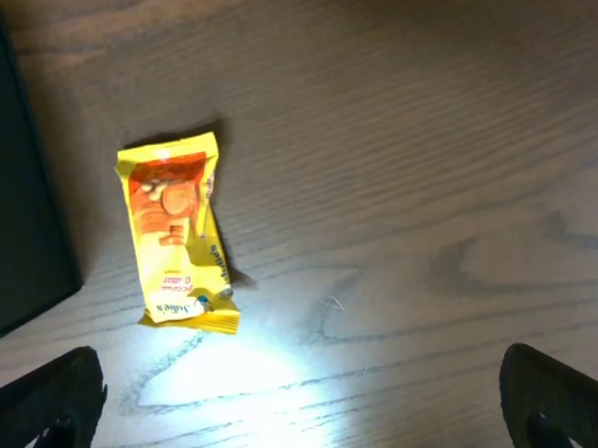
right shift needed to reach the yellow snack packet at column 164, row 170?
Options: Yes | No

No

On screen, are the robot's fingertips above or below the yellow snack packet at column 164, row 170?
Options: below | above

below

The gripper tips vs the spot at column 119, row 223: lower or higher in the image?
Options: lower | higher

lower

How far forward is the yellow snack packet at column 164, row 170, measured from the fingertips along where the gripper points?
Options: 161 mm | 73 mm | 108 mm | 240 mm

161 mm

